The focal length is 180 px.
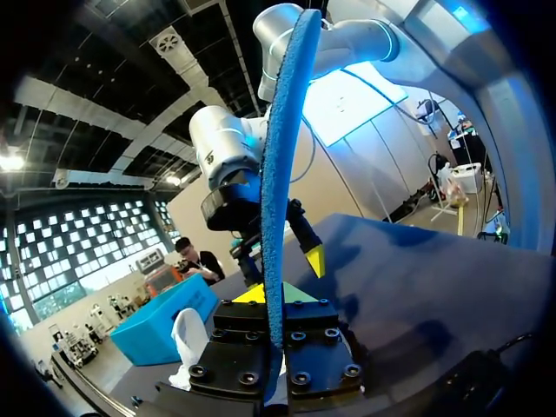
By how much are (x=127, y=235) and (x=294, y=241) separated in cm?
886.3

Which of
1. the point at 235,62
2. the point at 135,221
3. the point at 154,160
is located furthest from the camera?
the point at 135,221

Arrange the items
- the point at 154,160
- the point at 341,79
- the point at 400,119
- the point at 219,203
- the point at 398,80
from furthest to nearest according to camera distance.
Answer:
1. the point at 154,160
2. the point at 400,119
3. the point at 341,79
4. the point at 398,80
5. the point at 219,203

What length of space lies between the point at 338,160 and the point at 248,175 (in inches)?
76.85

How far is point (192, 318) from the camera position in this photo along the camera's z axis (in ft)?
0.53

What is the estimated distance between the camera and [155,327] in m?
0.31

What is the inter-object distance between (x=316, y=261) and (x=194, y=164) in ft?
26.87

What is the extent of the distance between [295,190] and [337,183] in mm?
490

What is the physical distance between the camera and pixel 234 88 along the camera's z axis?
4896 millimetres

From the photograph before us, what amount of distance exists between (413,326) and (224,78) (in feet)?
20.33

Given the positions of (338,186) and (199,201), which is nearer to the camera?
(338,186)

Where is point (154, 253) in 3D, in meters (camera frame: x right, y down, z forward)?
(-2.495, 0.823, 3.091)

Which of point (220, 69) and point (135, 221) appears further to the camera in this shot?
point (135, 221)

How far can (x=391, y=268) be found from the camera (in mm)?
273

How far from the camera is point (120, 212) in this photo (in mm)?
6318

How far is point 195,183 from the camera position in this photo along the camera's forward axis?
241.2 cm

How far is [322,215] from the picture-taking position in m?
2.06

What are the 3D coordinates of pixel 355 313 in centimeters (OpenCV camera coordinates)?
(12.3, 15.5, 23.5)

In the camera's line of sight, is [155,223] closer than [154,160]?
No

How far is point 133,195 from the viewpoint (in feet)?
23.34

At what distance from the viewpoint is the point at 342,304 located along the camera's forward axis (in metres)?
0.28

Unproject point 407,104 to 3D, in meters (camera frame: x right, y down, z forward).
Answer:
(1.950, -1.607, 1.839)

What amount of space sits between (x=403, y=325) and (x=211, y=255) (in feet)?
6.92
